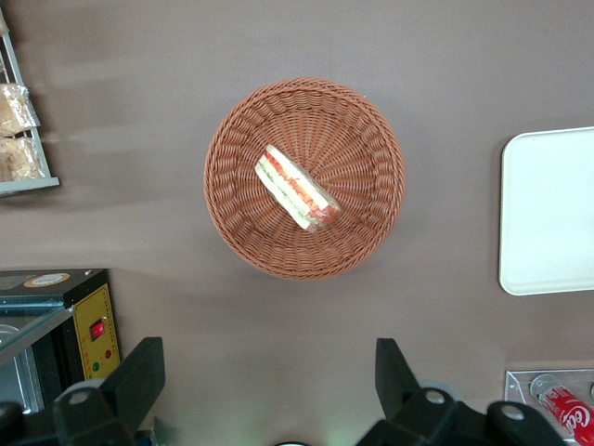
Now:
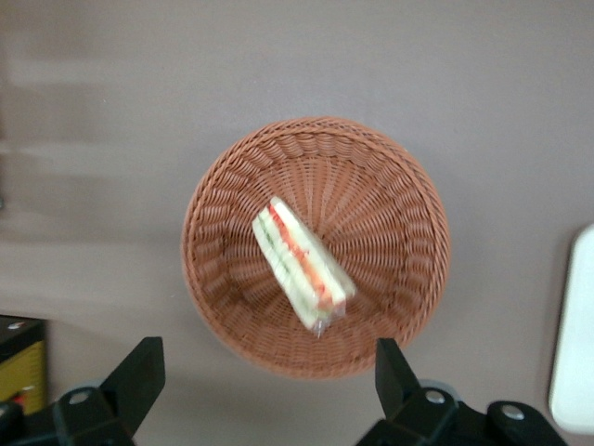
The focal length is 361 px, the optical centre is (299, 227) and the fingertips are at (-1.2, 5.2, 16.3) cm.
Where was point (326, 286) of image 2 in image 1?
[314, 199]
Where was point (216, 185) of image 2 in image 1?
[224, 141]
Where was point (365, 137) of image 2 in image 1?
[329, 88]
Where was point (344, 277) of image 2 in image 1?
[329, 196]
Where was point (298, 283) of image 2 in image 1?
[294, 201]
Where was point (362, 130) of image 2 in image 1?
[326, 84]
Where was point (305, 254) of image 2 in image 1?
[296, 180]
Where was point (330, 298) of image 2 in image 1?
[318, 206]
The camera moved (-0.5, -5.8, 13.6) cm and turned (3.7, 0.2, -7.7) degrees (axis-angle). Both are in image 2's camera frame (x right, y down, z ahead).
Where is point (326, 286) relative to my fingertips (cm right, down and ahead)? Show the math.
Match in image 1: (314, 199)
Lens distortion: small
Without the rotation = (314, 199) rotated by (-3.7, -0.2, 7.7) degrees = (315, 224)
Shift in y = 224 - 286 = -62 px
Pixels from centre = 224 - 227 = -3 px
Depth = (focal length * move down - pixels from centre * move ahead) / shift = (361 * (-5.8) - (-3) * 13.6) / (-62) = (-2093.8 - (-40.8)) / (-62) = -2053 / (-62) = 33.1 cm
Right of the camera = (x - centre x) * depth / focal length = (326 - 299) * 33.1 / 361 = 2.5 cm
Down from the camera = (y - centre y) * depth / focal length = (286 - 227) * 33.1 / 361 = 5.4 cm
Offset = (right, down, depth) - fingertips = (2.5, 5.4, 33.1) - (-1.2, 5.2, 16.3) = (3.7, 0.2, 16.8) cm
Between the fingers? no
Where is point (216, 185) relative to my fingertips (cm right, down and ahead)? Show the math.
Match in image 1: (224, 141)
Lens distortion: small
Without the rotation = (224, 141) rotated by (-3.7, -0.2, 7.7) degrees = (234, 156)
Shift in y = 156 - 185 = -29 px
Pixels from centre = 156 - 227 = -71 px
Depth = (focal length * move down - pixels from centre * move ahead) / shift = (361 * (-5.8) - (-71) * 13.6) / (-29) = (-2093.8 - (-965.6)) / (-29) = -1128.2 / (-29) = 38.9 cm
Right of the camera = (x - centre x) * depth / focal length = (216 - 299) * 38.9 / 361 = -8.9 cm
Down from the camera = (y - centre y) * depth / focal length = (185 - 227) * 38.9 / 361 = -4.5 cm
Offset = (right, down, depth) - fingertips = (-8.9, -4.5, 38.9) - (-1.2, 5.2, 16.3) = (-7.7, -9.7, 22.6) cm
Between the fingers? no
